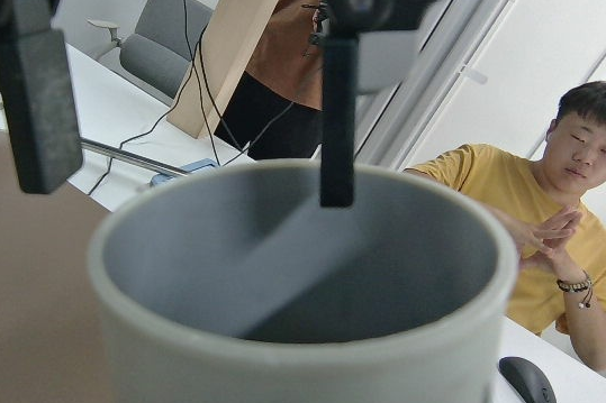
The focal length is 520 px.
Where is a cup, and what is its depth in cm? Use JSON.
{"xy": [264, 309], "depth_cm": 14.6}
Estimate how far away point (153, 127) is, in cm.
111.1
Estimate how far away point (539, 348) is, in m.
1.064
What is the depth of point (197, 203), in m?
0.138
